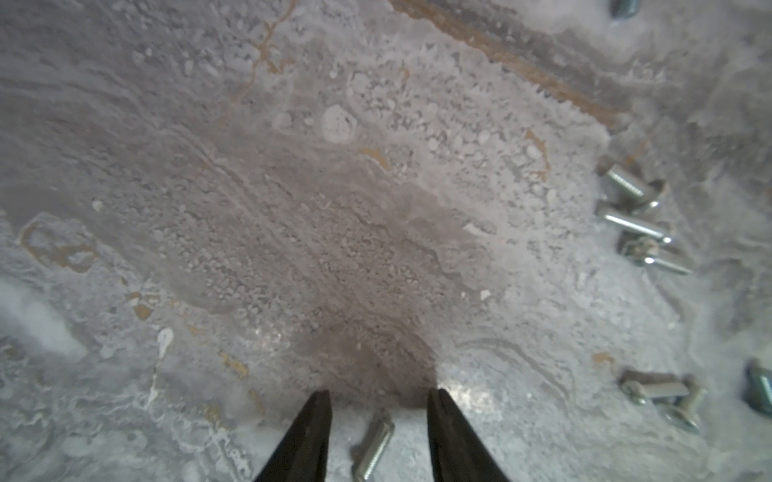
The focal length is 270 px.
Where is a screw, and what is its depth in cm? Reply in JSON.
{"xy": [639, 392], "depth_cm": 9.5}
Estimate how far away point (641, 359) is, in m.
0.099
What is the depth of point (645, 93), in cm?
8.4
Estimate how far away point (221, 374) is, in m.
0.092
